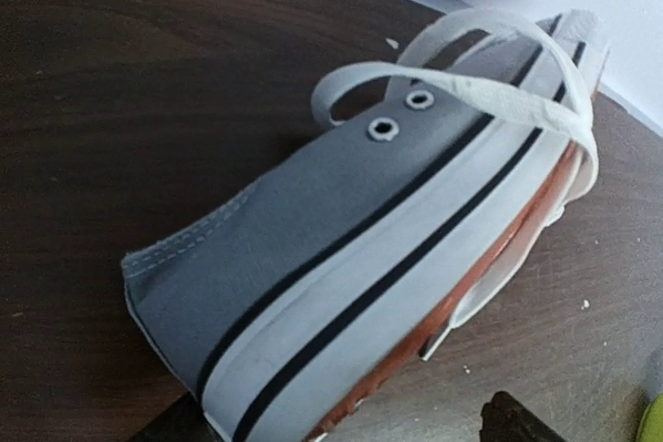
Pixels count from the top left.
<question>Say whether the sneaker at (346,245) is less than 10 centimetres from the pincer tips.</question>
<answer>Yes</answer>
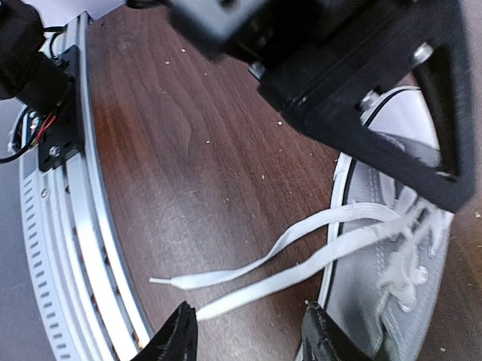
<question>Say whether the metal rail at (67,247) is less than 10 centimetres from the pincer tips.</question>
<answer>No</answer>
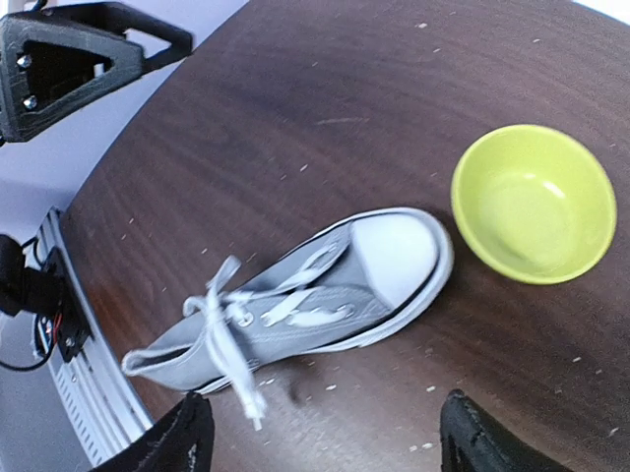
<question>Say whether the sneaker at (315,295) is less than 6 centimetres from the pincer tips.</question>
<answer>No</answer>
